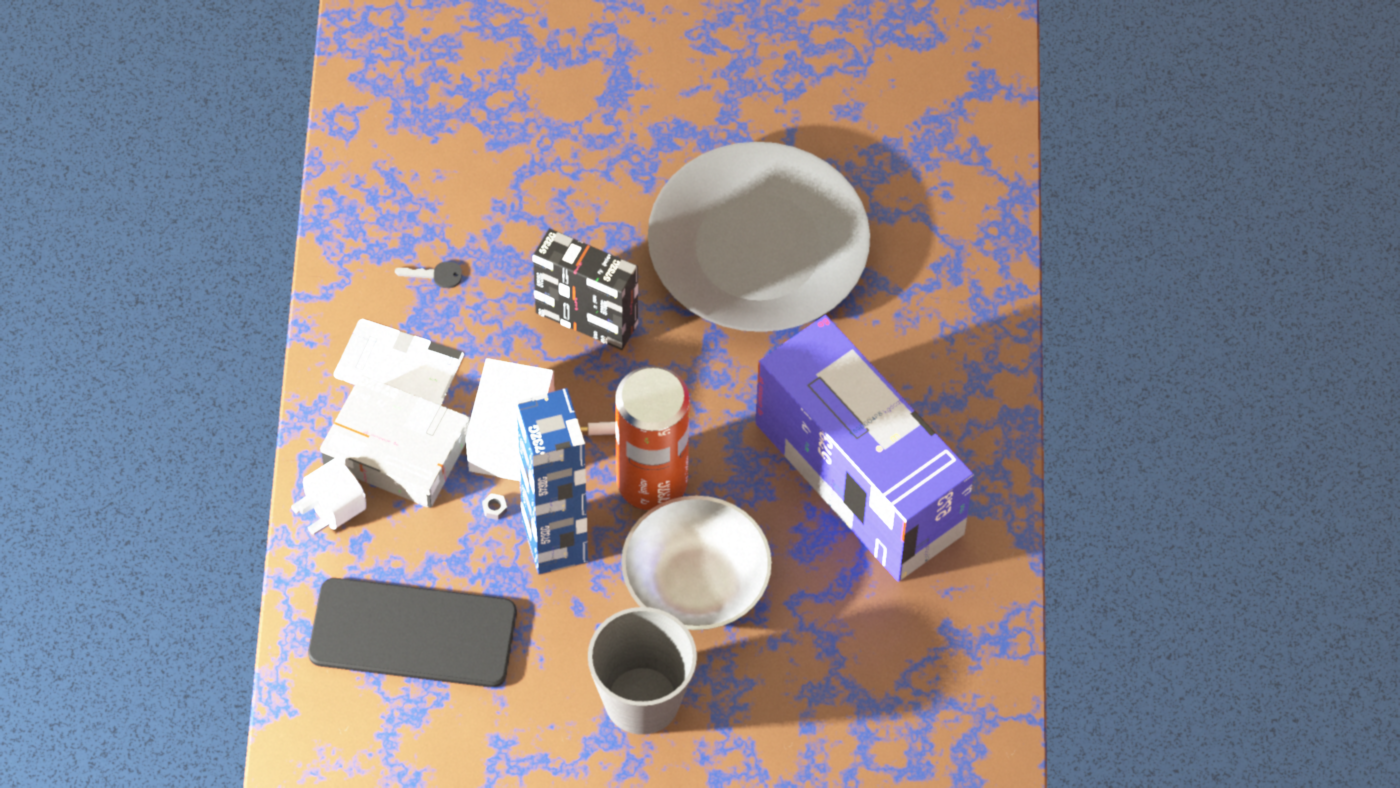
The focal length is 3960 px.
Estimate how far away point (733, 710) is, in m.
2.877
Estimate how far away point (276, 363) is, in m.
3.966
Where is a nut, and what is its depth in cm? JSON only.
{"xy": [494, 500], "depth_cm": 295.3}
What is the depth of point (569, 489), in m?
2.825
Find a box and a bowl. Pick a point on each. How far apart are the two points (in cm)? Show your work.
Box: at (396, 440), depth ≈ 295.0 cm
Bowl: at (697, 561), depth ≈ 293.1 cm
Gap in the image plane ≈ 24.1 cm
Depth gap = 295.0 − 293.1 = 1.9 cm
Distance = √(gap in the image plane² + depth gap²) = √(24.1² + 1.9²) = 24.2 cm
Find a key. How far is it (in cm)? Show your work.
Pixel: (438, 274)
Edges: (397, 275), (461, 275)
Span in pixels = 461 − 397 = 64 px
Physical span ≈ 4.9 cm
Distance = focal length × physical span ÷ span in pixels = 3960 × 4.9 ÷ 64 = 303.2 cm
